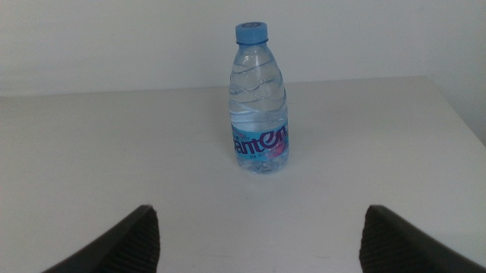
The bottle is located 24 cm from the end effector's fingertips.
